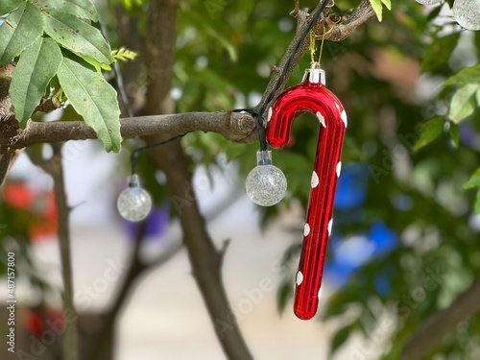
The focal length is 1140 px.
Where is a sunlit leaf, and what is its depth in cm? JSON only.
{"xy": [92, 101], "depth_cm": 59.8}
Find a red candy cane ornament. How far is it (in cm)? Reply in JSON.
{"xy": [321, 175], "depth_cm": 64.0}
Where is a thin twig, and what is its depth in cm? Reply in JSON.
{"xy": [142, 127], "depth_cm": 64.6}
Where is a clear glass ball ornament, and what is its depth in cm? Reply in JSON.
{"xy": [266, 181], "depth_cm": 62.9}
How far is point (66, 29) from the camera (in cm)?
61.0
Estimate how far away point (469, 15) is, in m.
0.641
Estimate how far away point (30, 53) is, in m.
0.595
